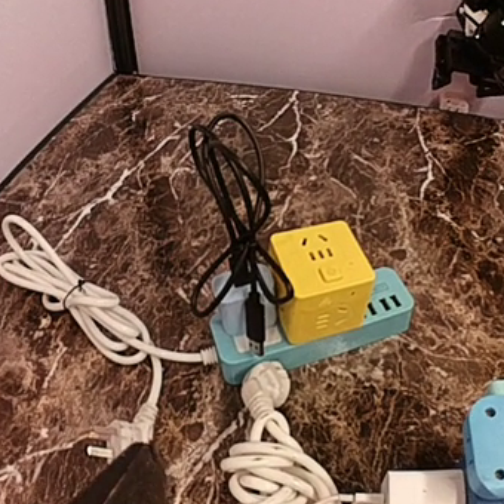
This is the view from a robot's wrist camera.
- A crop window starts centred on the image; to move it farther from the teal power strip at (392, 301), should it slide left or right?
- Left.
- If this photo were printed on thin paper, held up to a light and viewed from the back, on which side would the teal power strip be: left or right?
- Left.
